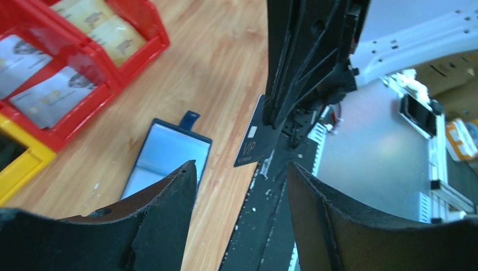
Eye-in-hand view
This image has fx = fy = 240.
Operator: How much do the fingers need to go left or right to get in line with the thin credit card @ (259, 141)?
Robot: Right: 0.014 metres.
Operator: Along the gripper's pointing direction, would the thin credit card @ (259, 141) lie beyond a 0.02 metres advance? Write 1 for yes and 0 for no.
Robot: 1
